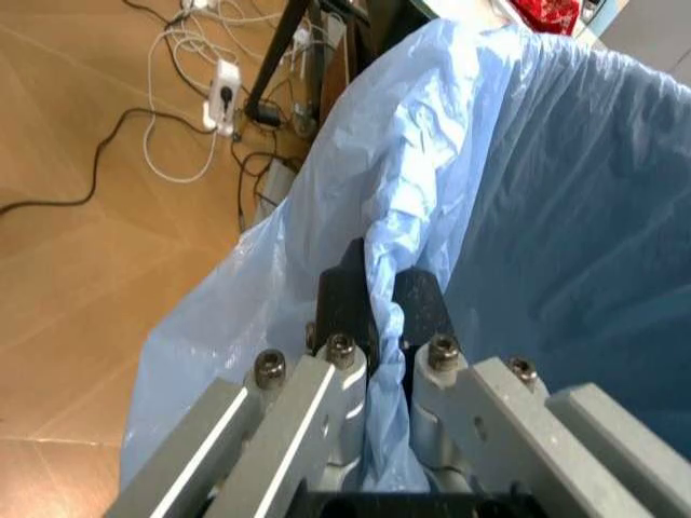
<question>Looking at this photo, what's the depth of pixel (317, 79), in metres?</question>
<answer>1.39 metres</answer>
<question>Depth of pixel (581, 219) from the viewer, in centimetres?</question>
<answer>19 centimetres</answer>
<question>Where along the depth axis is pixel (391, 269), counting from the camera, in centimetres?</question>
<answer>11 centimetres</answer>
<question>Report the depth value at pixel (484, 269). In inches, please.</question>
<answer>8 inches</answer>
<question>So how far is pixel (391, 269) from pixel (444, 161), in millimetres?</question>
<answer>39 millimetres</answer>
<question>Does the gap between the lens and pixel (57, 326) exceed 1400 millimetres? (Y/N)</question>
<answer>N</answer>
